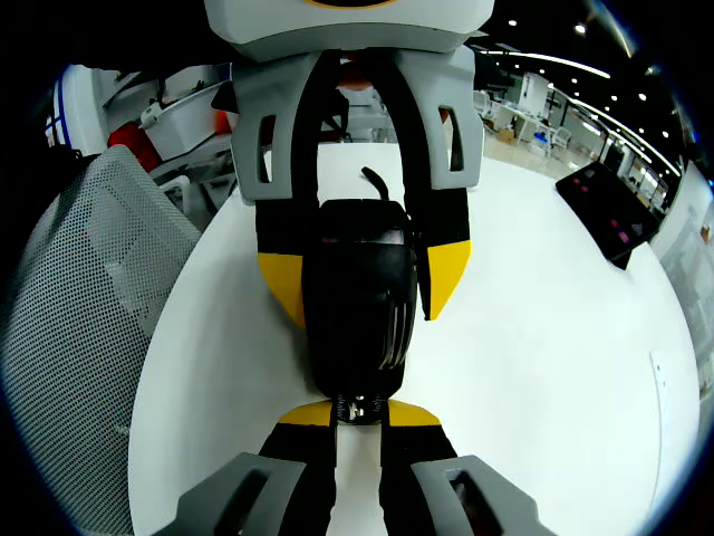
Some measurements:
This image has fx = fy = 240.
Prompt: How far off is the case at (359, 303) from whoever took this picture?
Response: 89 millimeters

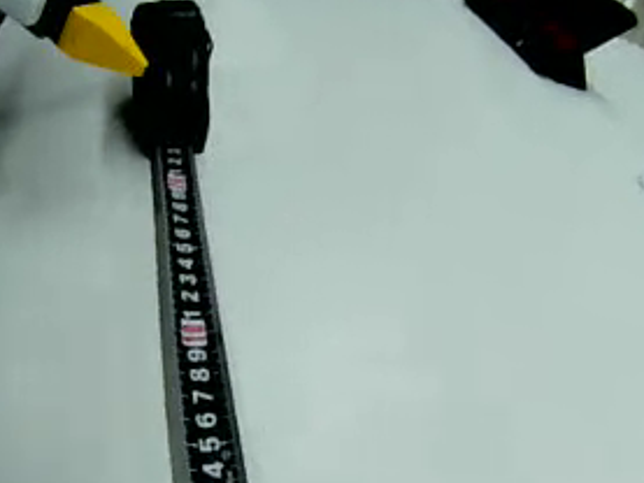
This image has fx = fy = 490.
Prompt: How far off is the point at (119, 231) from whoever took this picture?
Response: 233 millimeters

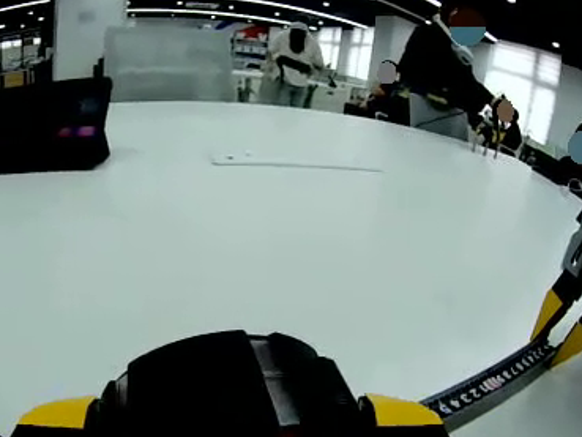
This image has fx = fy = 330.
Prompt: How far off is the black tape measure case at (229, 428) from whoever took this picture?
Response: 66 millimeters

